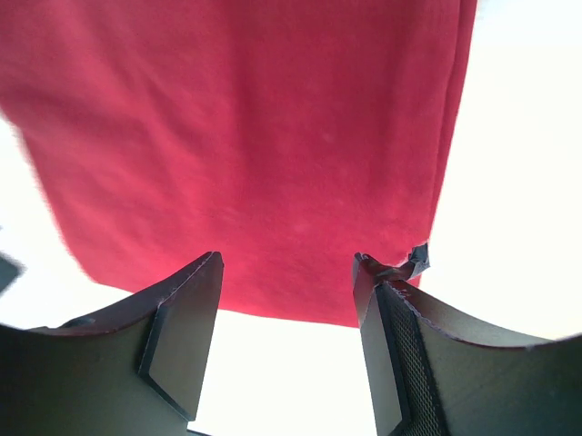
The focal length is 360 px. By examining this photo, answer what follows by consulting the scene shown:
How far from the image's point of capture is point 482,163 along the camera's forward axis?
0.160m

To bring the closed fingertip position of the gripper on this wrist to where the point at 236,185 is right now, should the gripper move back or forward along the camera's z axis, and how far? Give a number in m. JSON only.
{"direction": "forward", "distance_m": 0.042}

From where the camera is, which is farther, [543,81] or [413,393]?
[543,81]

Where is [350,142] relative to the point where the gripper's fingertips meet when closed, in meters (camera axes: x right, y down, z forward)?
(0.029, -0.053, 0.014)

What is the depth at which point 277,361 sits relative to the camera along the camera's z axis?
0.293 meters

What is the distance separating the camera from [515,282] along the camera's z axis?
194 millimetres

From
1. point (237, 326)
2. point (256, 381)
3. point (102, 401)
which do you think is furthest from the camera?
point (256, 381)

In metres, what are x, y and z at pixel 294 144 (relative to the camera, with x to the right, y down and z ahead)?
(0.001, -0.035, 0.172)

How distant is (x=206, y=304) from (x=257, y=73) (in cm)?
10.1

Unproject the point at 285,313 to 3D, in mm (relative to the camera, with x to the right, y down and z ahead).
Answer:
(-4, 64, 237)

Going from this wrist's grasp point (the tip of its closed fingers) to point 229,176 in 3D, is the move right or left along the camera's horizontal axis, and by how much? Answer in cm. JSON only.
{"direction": "left", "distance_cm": 3.1}

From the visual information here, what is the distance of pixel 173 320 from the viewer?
0.294 ft

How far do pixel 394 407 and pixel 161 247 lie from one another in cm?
18.5

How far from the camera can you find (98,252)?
9.90 inches

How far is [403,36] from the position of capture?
13.5cm

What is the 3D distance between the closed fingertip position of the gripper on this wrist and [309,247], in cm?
5.3

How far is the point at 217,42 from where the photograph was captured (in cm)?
15.3

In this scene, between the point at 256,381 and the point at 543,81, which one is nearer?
the point at 543,81

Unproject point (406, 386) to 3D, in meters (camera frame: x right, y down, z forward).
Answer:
(0.027, 0.040, 0.083)

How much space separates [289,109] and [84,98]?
111mm

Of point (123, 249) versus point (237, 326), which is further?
point (237, 326)

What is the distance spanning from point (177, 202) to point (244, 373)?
7.27 inches

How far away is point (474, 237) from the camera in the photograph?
0.184 metres

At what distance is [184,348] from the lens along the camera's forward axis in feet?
0.325

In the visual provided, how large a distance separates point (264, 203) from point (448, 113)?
9.9cm

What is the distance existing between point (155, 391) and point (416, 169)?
13.3 cm

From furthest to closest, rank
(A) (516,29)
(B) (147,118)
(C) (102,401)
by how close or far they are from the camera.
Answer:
(B) (147,118) > (A) (516,29) > (C) (102,401)
